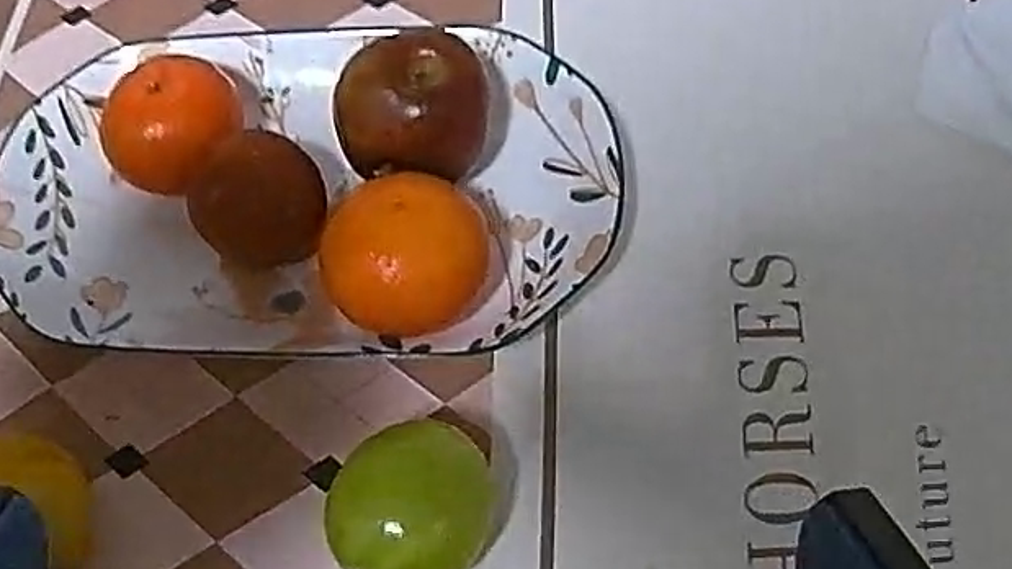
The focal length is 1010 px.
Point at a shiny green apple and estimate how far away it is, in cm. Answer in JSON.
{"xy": [411, 504], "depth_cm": 32.0}
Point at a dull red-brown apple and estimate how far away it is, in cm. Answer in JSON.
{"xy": [419, 103], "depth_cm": 38.7}
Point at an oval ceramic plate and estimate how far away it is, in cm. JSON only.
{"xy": [51, 239], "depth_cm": 43.4}
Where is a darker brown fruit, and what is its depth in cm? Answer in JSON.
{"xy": [259, 193], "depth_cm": 38.4}
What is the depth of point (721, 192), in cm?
42.1
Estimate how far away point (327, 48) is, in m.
0.454
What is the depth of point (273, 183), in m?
0.385
